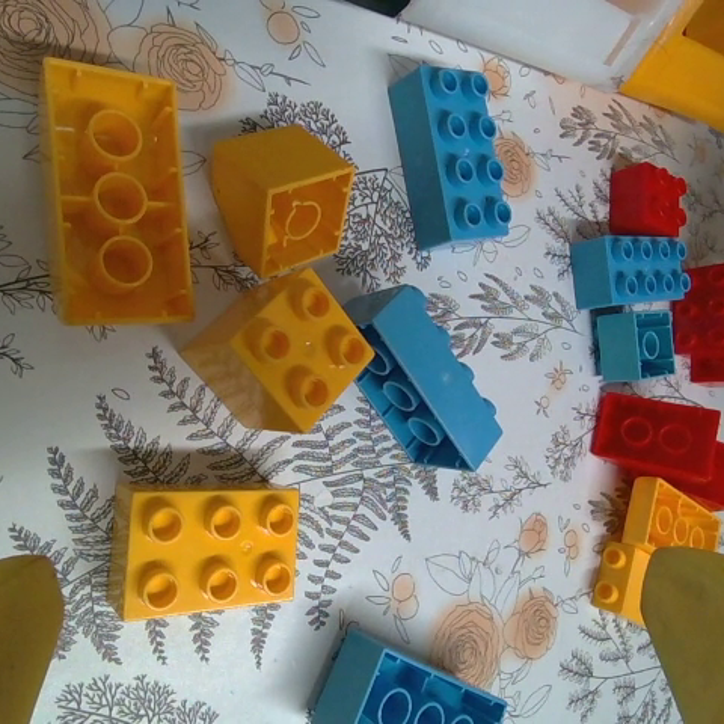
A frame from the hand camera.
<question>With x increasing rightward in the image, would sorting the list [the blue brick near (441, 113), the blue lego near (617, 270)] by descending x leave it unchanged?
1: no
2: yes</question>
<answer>1</answer>
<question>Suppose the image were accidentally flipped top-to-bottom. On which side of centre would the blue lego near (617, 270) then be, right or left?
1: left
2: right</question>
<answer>2</answer>
